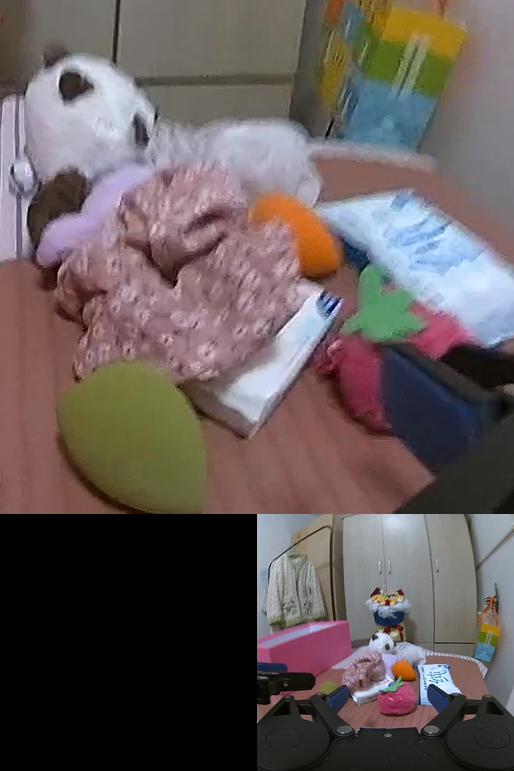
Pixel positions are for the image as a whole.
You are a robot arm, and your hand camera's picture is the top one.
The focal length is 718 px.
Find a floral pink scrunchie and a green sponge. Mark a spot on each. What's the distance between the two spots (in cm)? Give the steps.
Floral pink scrunchie: at (182, 264), depth: about 26.6 cm
Green sponge: at (134, 441), depth: about 20.2 cm
Difference across the image: about 4.8 cm
Depth difference = 26.6 - 20.2 = 6.4 cm
Straight-line distance = sqrt(difference across the image^2 + depth difference^2) = sqrt(4.8^2 + 6.4^2) = 8.0 cm
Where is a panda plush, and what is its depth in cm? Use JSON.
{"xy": [91, 125], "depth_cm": 37.4}
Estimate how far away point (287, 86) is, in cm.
129.7
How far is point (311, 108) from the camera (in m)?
1.28
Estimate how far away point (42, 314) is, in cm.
30.2
